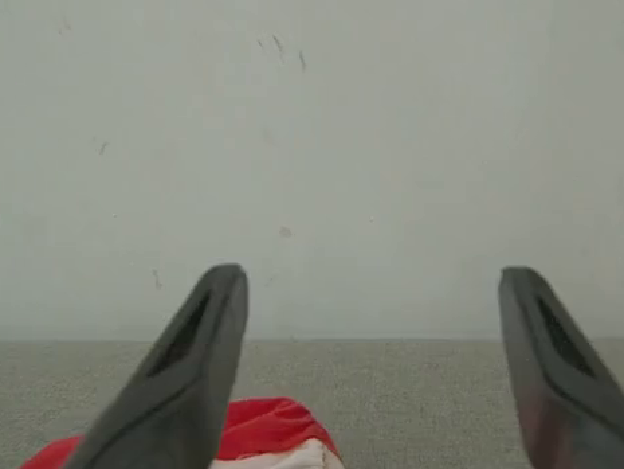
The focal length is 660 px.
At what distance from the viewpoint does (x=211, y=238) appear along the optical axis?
0.600 m

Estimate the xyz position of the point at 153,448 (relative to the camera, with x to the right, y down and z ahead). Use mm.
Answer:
(-18, 24, 78)

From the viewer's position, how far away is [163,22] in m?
0.518

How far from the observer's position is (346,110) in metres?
0.530

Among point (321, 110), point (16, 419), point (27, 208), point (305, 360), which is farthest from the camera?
point (27, 208)

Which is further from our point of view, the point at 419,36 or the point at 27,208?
the point at 27,208

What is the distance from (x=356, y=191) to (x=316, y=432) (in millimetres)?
299

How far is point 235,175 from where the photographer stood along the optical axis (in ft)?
1.866

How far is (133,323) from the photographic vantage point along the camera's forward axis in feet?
2.143

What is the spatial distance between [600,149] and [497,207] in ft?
0.315

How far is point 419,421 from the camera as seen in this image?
0.384 m

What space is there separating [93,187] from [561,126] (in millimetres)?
399

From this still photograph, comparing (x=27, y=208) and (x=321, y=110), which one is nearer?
(x=321, y=110)

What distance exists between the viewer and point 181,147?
564 mm

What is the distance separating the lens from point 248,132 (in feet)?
1.801

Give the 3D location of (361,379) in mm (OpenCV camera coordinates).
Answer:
(32, 93, 430)

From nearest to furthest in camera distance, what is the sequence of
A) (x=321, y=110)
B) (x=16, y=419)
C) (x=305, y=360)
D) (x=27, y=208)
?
(x=16, y=419) → (x=305, y=360) → (x=321, y=110) → (x=27, y=208)

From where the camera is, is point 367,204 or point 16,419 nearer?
point 16,419

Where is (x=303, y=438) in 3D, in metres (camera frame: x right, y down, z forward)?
(-0.003, 0.086, 0.285)

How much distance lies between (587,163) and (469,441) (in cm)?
27.1

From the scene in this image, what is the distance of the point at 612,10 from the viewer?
0.470 meters

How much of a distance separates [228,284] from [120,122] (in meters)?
0.493

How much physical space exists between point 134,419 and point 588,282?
55.5 centimetres
